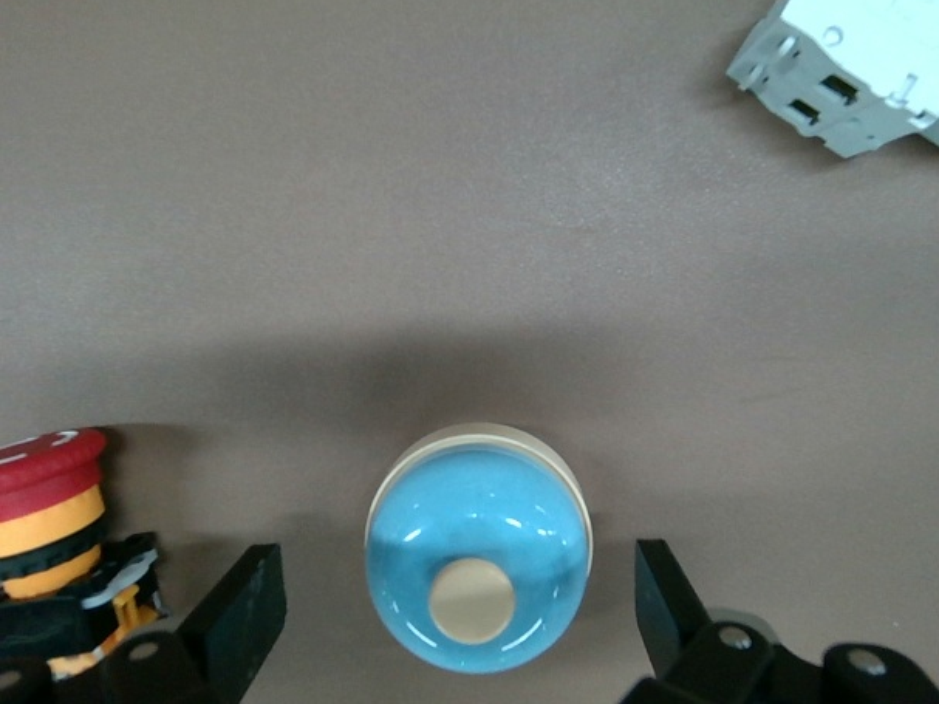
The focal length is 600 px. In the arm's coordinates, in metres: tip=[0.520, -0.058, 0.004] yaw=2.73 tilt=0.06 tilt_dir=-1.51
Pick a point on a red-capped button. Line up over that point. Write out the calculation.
Red-capped button: pixel (50, 468)
Spot straight below the gripper: (458, 553)
Error right in the image ~ -0.103 m
Error up in the image ~ 0.028 m
Image right, in the arm's axes = (cos(yaw), sin(yaw)) = (cos(2.73), sin(2.73)) = (-0.916, 0.400)
Image up, in the arm's axes = (-sin(yaw), cos(yaw)) = (-0.400, -0.916)
Move = error right * image right + error up * image up = -0.103 * (-0.916, 0.400) + 0.028 * (-0.400, -0.916) = (0.083, -0.067) m
New position = tip + move = (0.520, -0.058) + (0.083, -0.067) = (0.603, -0.125) m
Length of the move = sqrt(0.083**2 + (-0.067)**2) = 0.107 m
Lined up before moving (within 0.02 m)? 0.107 >= 0.02, so no
